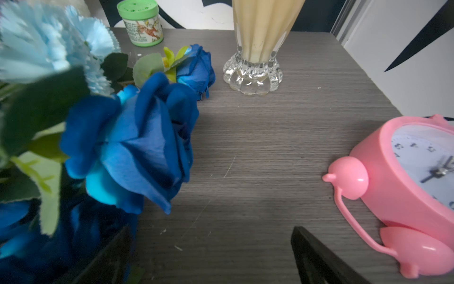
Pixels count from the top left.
The green-lidded jar, left of the hand or right of it? Answer in JSON. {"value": "left"}
Compute the distance between the fingertips and the pink alarm clock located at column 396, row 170. In cm, please. Roughly is fine. Answer in JSON. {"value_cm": 14}
gap between jaw tips and the deep-blue rose located at column 125, row 142 in cm? Roughly is fine. Answer in JSON. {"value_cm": 7}
How far should the end effector advance along its axis to be level with the green-lidded jar in cm? Roughly is fine. Answer in JSON. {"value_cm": 26}
In the camera on the hand, the green-lidded jar is how much up or down from the gripper center line in cm? Roughly is fine. Answer in JSON. Use signs: + is down. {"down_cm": -15}
